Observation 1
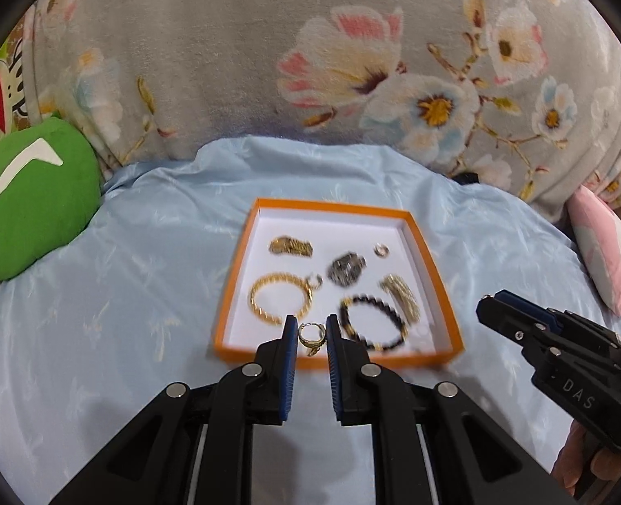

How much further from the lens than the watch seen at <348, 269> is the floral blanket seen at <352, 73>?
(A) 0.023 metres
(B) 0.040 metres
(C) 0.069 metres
(B)

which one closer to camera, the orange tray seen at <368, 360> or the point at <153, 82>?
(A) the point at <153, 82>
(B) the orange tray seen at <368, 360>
(B)

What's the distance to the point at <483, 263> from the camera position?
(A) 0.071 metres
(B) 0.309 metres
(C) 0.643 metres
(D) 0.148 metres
(B)

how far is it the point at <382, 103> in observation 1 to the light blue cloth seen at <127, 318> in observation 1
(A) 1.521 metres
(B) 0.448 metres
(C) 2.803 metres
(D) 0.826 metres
(B)

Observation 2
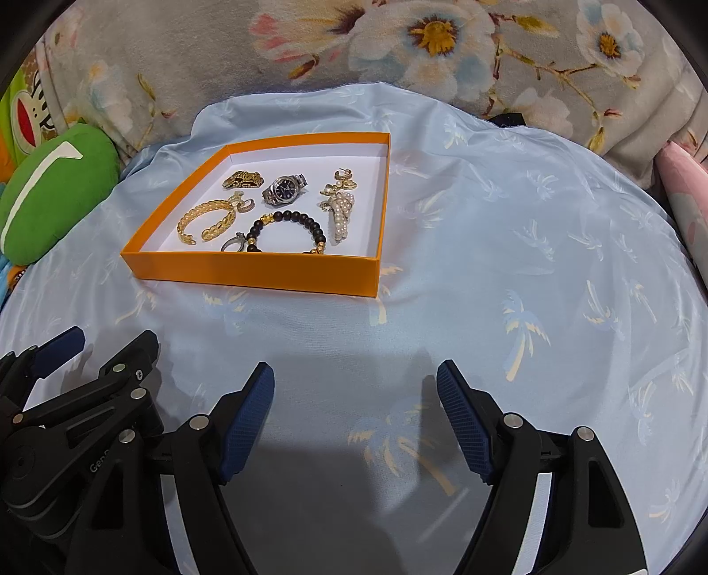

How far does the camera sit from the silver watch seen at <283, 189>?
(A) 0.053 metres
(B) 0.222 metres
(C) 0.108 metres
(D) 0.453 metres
(B)

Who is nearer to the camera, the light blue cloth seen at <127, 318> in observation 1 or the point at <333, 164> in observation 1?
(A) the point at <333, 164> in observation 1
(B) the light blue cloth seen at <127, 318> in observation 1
(B)

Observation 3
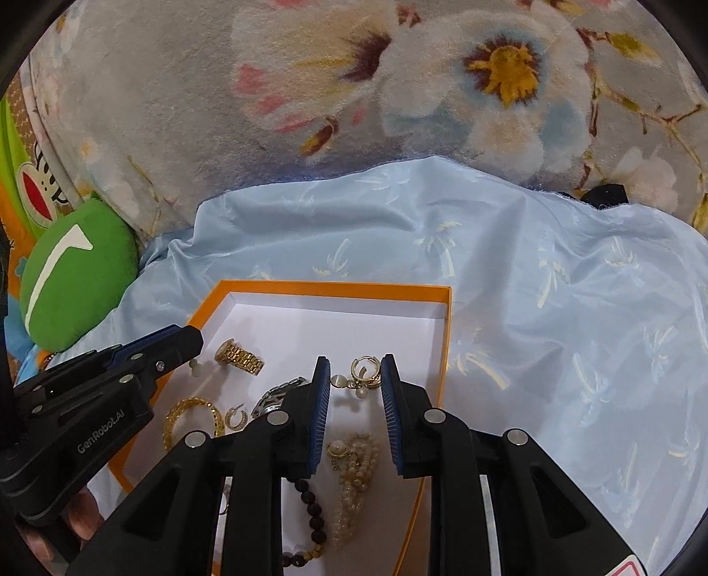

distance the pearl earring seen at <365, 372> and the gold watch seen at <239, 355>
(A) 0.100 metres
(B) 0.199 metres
(A)

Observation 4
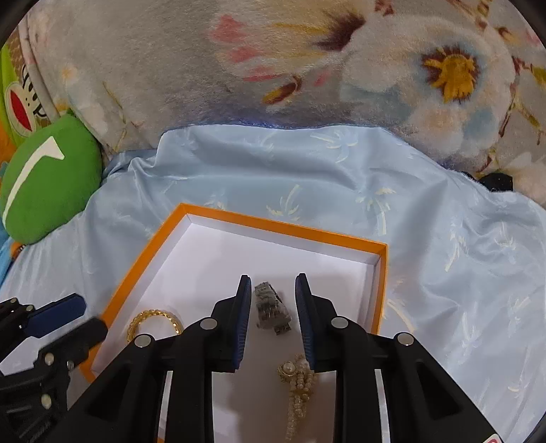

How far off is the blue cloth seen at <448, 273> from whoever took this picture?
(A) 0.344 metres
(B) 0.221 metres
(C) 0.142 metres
(C)

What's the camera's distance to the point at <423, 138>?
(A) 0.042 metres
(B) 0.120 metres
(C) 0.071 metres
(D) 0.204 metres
(D)

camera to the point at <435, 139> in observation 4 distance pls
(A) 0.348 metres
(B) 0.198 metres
(B)

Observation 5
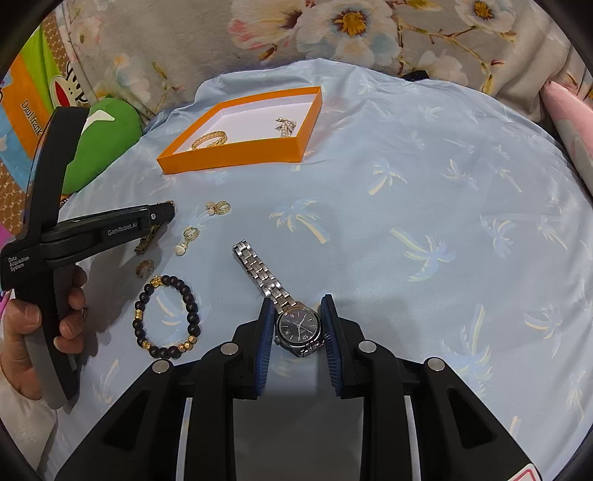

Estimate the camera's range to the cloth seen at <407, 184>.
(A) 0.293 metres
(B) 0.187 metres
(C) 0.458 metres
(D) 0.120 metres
(B)

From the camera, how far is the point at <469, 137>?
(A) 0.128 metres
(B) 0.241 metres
(B)

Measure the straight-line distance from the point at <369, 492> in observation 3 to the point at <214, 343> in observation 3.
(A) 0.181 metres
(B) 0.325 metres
(A)

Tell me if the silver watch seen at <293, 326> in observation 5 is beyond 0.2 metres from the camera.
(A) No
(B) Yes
(A)

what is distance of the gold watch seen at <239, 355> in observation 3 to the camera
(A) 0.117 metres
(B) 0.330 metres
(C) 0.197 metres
(C)

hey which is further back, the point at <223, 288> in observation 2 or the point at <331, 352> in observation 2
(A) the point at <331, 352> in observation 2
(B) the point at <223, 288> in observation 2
(B)

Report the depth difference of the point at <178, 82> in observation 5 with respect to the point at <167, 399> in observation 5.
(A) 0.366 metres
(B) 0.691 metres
(A)

